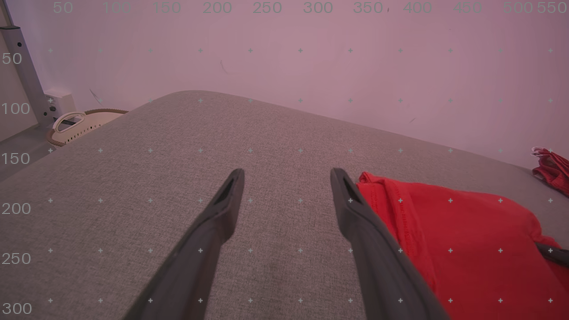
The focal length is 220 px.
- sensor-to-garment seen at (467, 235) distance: 20 cm
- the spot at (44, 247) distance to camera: 16 cm
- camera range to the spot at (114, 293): 15 cm
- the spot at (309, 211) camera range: 22 cm
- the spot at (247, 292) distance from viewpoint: 16 cm
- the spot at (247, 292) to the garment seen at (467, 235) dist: 21 cm
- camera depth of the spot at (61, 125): 58 cm
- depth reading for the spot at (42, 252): 15 cm
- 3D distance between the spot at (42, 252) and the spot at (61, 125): 63 cm
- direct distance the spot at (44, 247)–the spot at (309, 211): 22 cm
